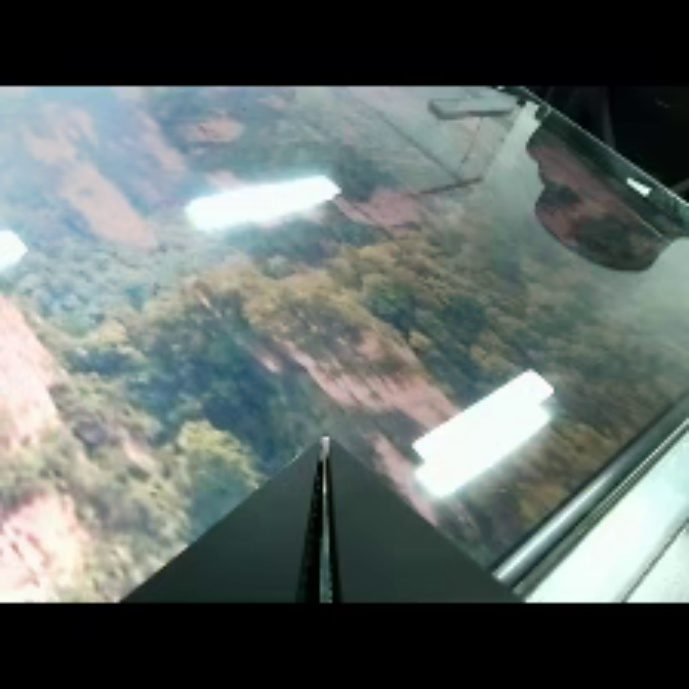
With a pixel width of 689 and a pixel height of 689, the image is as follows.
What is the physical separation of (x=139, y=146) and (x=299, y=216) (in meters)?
0.138

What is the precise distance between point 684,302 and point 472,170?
26.2 centimetres

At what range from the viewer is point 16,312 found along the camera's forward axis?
417mm

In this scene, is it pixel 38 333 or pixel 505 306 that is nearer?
pixel 38 333

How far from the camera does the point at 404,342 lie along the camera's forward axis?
53.1 cm

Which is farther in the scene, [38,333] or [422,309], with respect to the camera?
[422,309]

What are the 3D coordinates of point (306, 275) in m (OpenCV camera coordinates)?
(-0.011, -0.059, 0.544)

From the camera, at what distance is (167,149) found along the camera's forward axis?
0.601 m

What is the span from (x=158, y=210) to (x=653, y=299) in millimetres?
509

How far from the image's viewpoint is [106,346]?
42.4 centimetres

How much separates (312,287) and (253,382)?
115mm

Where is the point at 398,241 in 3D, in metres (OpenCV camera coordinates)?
(0.065, -0.097, 0.625)

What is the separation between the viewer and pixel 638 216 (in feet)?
2.853

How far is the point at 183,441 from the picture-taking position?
39.9 centimetres

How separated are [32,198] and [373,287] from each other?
0.249 metres

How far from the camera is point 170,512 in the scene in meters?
0.370

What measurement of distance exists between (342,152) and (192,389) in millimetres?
363

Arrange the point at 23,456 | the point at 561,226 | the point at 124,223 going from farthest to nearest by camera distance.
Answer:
the point at 561,226
the point at 124,223
the point at 23,456

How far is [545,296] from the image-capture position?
0.671 meters

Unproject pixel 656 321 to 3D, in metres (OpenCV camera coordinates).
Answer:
(0.330, -0.034, 0.726)

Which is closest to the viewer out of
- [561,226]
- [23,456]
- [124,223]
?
[23,456]

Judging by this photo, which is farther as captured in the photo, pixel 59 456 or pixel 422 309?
pixel 422 309

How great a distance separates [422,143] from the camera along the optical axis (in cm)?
79.6
